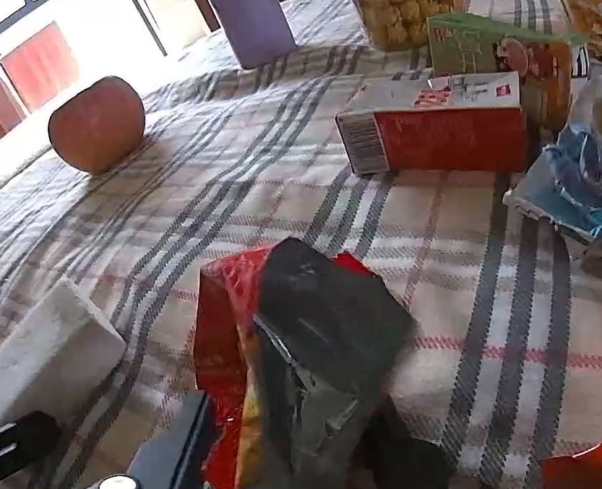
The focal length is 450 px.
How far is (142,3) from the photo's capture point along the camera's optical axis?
2737 millimetres

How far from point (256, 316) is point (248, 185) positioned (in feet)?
0.498

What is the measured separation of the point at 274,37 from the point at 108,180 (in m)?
0.201

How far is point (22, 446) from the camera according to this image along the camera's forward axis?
129 millimetres

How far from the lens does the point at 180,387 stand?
0.148 metres

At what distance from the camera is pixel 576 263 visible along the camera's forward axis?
126 mm

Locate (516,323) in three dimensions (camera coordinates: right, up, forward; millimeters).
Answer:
(64, -22, 120)

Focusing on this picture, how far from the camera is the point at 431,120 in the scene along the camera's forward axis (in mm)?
172

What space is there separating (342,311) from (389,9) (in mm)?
285

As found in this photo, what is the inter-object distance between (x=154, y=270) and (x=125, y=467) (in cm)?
9.7

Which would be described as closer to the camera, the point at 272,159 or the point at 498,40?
the point at 498,40

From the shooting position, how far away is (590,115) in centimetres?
12.1

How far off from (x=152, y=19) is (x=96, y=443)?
3.317 meters

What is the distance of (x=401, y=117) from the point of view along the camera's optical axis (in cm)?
17.8

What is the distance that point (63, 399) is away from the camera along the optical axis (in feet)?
0.503

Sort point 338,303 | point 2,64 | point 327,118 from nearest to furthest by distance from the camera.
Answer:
point 338,303 < point 327,118 < point 2,64

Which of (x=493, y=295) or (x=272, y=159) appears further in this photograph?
(x=272, y=159)

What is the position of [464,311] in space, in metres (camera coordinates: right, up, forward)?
(0.051, -0.020, 0.130)

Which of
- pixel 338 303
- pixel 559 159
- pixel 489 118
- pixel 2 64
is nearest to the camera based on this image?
pixel 338 303

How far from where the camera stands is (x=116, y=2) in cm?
263.8

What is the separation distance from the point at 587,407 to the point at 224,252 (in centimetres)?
15.3

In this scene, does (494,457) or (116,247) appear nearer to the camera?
(494,457)

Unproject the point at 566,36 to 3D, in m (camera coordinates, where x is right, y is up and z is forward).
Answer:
(0.126, 0.102, 0.168)
